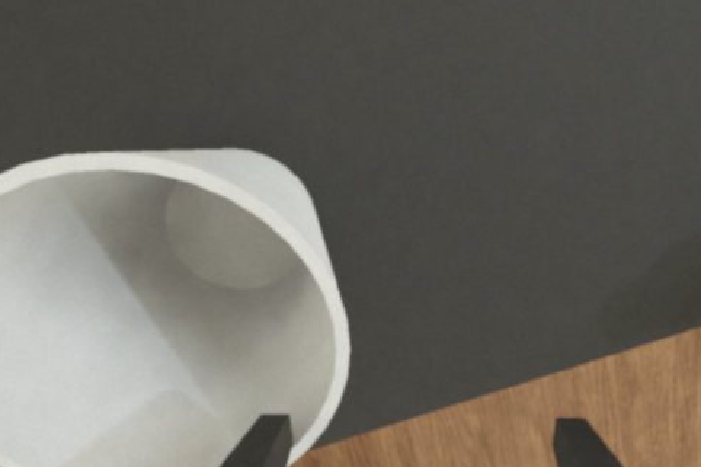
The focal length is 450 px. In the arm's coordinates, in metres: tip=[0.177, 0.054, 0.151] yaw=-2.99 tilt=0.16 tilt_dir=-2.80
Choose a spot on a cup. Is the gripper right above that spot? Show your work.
Cup: at (137, 319)
Where the gripper would land: (386, 268)
Gap right in the picture ≈ -0.087 m
Gap up in the picture ≈ 0.004 m
Picture right, in the arm's axes = (cos(yaw), sin(yaw)) = (cos(-2.99), sin(-2.99)) = (-0.989, -0.151)
Picture up, in the arm's axes = (-sin(yaw), cos(yaw)) = (0.151, -0.989)
Move = gap right × picture right + gap up × picture up = -0.087 × (-0.989, -0.151) + 0.004 × (0.151, -0.989) = (0.087, 0.009) m
New position = tip + move = (0.177, 0.054) + (0.087, 0.009) = (0.264, 0.063) m
Distance to move = √(0.087² + 0.009²) = 0.087 m
Lined up (within 0.02 m)? 0.087 ≥ 0.02, so no
